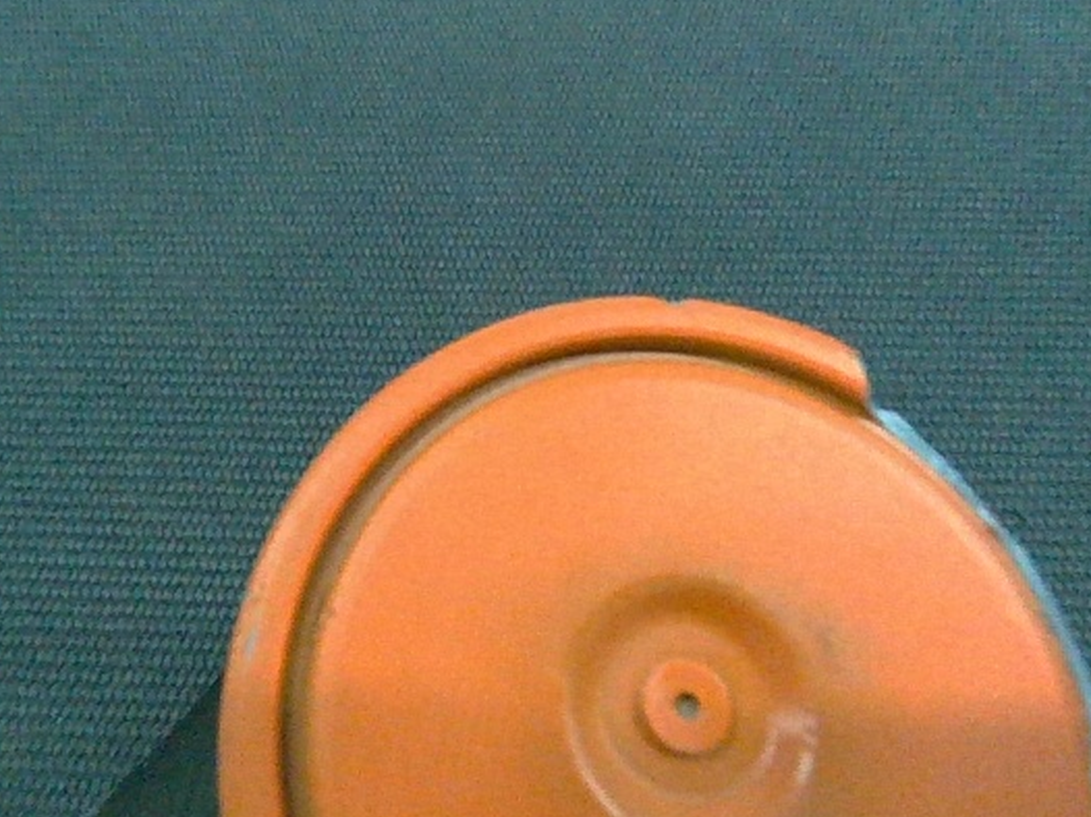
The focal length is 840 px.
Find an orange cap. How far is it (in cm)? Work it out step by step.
Pixel: (621, 585)
Endpoints: (256, 574), (1021, 574)
Apparent size = 1021 - 256 = 765 px
Physical size ≈ 5.9 cm
Depth = focal length * physical size / apparent size = 840 * 5.9 / 765 = 6.5 cm
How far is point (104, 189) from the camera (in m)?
0.152
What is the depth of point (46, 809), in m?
0.109
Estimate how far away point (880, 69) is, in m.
0.158
